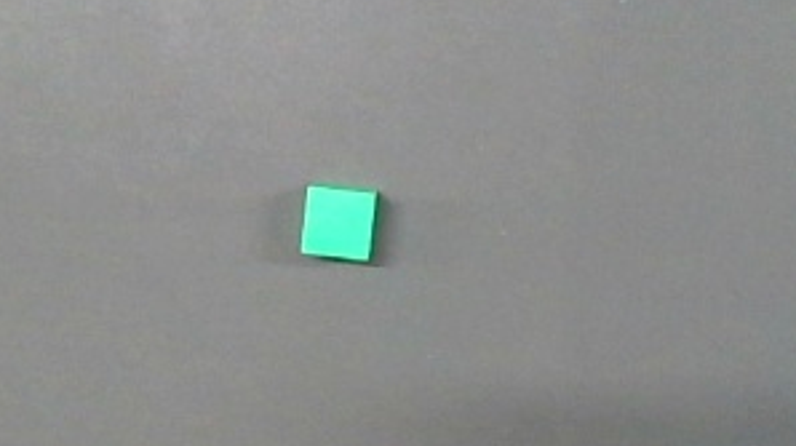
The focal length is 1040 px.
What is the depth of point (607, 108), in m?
0.556
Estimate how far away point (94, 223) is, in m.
0.577
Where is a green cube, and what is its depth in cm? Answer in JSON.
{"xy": [340, 220], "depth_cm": 54.9}
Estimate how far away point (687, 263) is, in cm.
56.8
